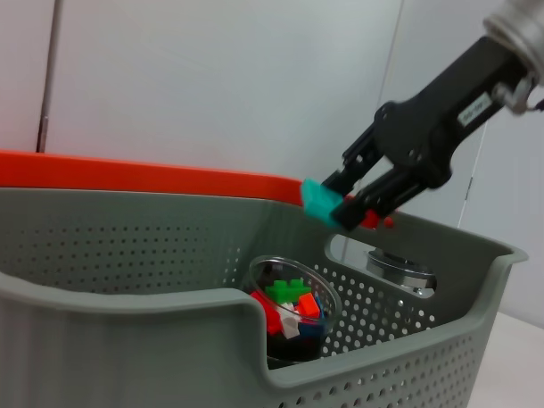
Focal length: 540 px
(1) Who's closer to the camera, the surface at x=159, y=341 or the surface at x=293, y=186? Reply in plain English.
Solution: Looking at the surface at x=159, y=341 and the surface at x=293, y=186, the camera sits closer to the surface at x=159, y=341.
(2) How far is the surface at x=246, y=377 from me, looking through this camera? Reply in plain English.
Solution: The surface at x=246, y=377 appears at a camera distance of 195 millimeters.
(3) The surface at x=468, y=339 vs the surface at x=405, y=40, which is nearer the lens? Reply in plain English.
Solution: Of the surface at x=468, y=339 and the surface at x=405, y=40, the lower depth value goes to the surface at x=468, y=339.
